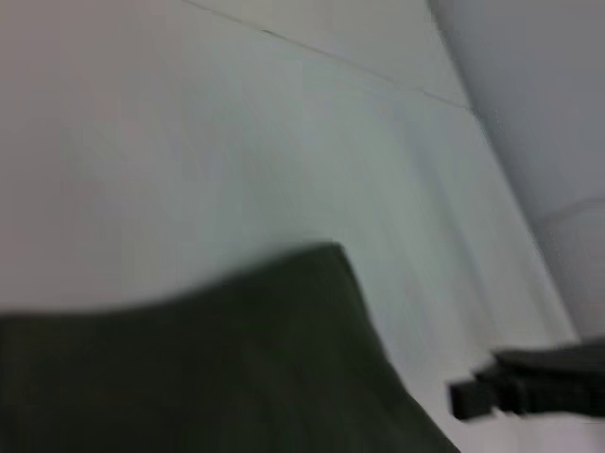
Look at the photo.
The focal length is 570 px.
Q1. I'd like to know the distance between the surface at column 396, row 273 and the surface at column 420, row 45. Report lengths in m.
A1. 0.445 metres

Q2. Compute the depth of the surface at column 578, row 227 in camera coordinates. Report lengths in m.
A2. 0.813 metres

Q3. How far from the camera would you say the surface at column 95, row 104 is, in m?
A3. 0.318 metres

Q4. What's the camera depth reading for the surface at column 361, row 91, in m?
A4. 0.595 metres

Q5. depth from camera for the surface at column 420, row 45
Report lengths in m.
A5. 0.809 metres

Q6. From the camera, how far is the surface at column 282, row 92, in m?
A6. 0.475 metres

